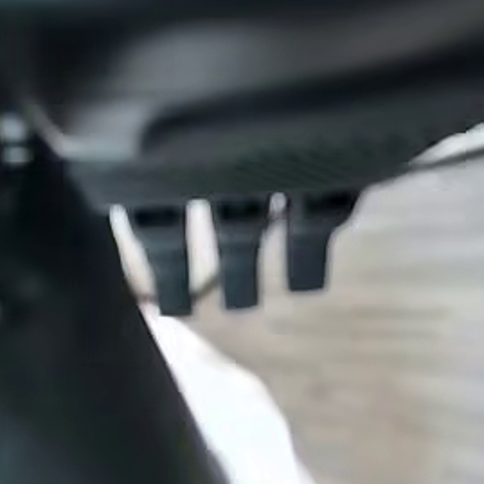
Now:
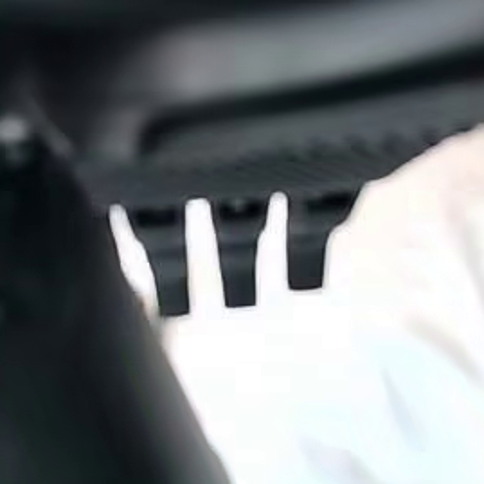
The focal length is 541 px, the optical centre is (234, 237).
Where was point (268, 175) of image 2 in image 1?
on the gripper
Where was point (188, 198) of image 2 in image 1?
on the gripper
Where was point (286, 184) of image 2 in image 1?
on the gripper
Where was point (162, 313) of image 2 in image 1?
on the gripper
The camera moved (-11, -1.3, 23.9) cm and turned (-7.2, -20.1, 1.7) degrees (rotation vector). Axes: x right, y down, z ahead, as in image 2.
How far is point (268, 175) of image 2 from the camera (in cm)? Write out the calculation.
Match in image 1: it moves with the camera, so can't triangulate
Estimated depth: about 8.1 cm
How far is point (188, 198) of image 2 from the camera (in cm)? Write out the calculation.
Match in image 1: it moves with the camera, so can't triangulate
Estimated depth: about 8.4 cm
